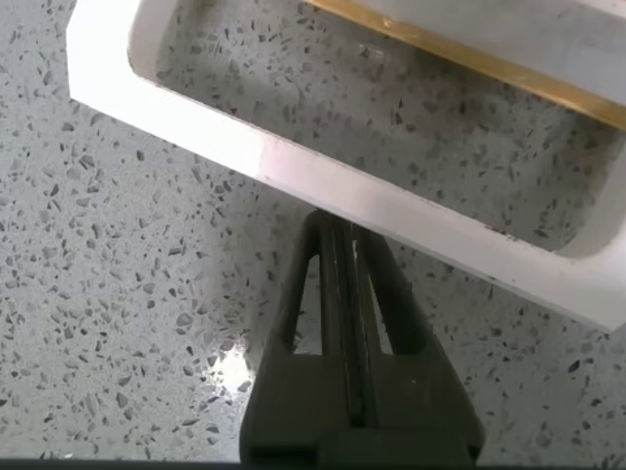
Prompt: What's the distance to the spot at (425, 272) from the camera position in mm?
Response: 134 millimeters

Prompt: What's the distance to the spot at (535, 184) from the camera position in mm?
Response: 131 millimeters

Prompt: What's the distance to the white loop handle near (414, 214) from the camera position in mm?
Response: 93 millimeters

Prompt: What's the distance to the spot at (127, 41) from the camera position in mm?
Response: 98 millimeters

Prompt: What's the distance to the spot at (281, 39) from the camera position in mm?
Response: 137 millimeters

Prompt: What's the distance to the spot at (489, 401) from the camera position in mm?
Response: 132 millimeters

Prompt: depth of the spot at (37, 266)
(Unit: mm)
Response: 145 millimeters

